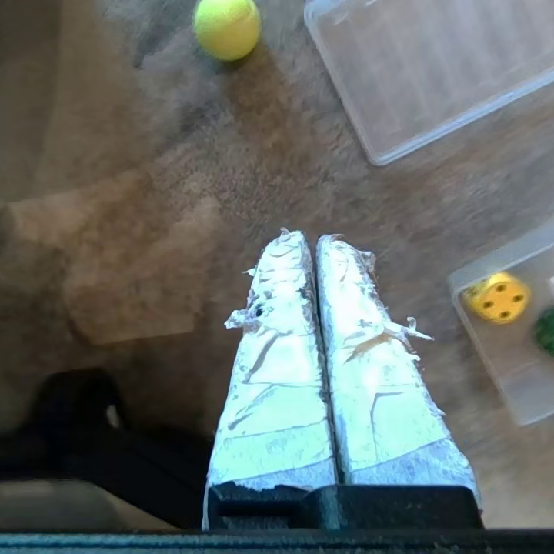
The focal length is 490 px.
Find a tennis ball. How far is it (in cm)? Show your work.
Location: (227, 37)
Edge pixels: (194, 30), (260, 30)
Apparent size = 260 - 194 = 66 px
Actual size: about 6.7 cm
Depth = focal length * actual size / apparent size = 490 * 6.7 / 66 = 49.7 cm
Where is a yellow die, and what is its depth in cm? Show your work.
Location: (498, 297)
Edge pixels: (474, 312), (526, 286)
Apparent size = sqrt((526 - 474)^2 + (312 - 286)^2) = 58 px
Actual size: about 6.0 cm
Depth = focal length * actual size / apparent size = 490 * 6.0 / 58 = 50.7 cm
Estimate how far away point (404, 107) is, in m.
0.54
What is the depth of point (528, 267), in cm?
56.7
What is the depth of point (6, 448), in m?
0.48
